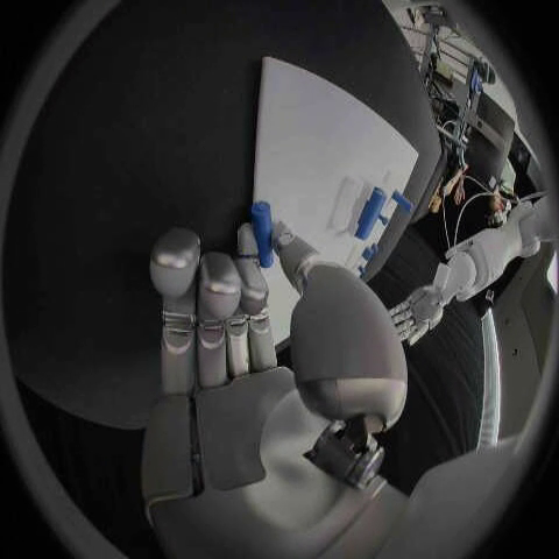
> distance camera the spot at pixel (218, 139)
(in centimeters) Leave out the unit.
8.0
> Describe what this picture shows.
A grey robot hand pinches a small blue piece over a white board on a dark table, with another robot hand and some cables off to the right.
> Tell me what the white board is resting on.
a dark table
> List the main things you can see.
robot hands, white board, blue pieces, dark table, cables
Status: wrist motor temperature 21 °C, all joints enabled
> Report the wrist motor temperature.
21 °C
